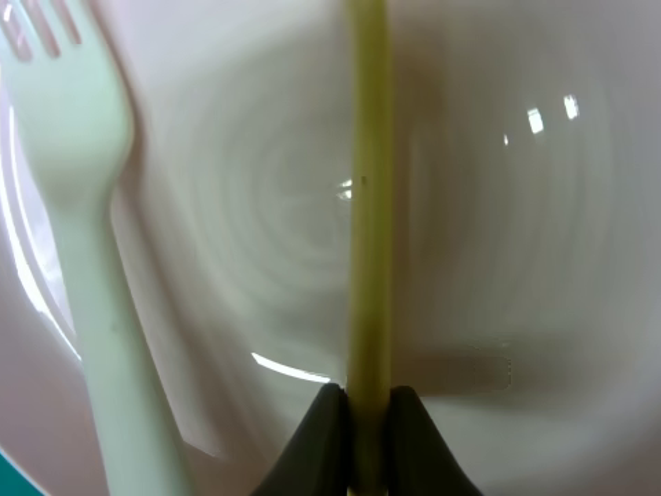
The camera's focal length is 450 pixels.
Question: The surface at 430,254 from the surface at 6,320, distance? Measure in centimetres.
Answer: 10.1 cm

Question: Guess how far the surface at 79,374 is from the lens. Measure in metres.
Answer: 0.116 m

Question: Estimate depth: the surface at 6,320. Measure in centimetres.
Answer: 11.2 cm

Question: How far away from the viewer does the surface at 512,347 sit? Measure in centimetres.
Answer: 9.2 cm

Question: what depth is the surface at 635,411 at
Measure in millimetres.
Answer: 83 mm

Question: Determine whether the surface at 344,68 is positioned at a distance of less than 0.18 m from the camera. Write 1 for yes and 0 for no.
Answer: 1

